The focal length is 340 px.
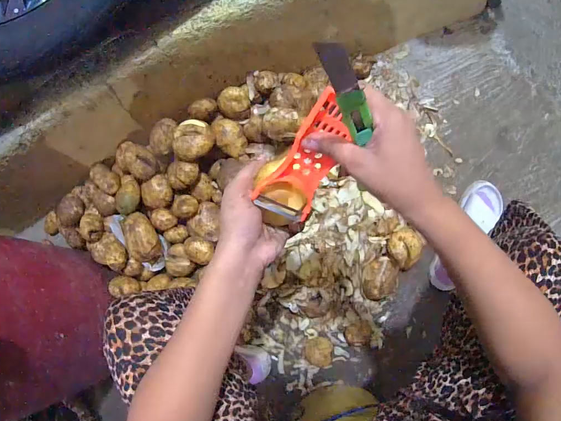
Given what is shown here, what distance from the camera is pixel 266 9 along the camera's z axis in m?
0.54

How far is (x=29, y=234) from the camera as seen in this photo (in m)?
0.81

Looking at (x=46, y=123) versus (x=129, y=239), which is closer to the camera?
(x=46, y=123)

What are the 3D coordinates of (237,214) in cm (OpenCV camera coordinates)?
(-3.9, 0.3, 31.1)

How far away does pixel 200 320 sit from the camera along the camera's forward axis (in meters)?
0.29

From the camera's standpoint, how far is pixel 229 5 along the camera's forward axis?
1.720ft

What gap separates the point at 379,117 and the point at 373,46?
64.4 cm

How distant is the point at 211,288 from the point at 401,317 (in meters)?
0.58

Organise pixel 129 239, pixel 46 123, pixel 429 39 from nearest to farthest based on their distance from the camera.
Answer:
1. pixel 46 123
2. pixel 129 239
3. pixel 429 39

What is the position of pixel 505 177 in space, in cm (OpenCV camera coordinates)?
(55.3, -7.9, 69.8)

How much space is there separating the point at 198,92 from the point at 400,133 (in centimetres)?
54.3

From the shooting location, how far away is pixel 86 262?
26.15 inches

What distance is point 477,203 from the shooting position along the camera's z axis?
659 mm

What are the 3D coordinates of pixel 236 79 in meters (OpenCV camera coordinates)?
(-0.091, -0.283, 0.692)

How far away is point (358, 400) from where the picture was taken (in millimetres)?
599

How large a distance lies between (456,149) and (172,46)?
0.66m

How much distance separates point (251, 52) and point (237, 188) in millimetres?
447

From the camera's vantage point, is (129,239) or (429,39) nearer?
(129,239)

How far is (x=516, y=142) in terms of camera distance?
2.284 ft

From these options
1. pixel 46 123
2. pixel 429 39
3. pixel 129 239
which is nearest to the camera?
pixel 46 123

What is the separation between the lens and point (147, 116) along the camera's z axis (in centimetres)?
70.9

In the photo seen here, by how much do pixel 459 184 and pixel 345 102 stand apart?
24.68 inches
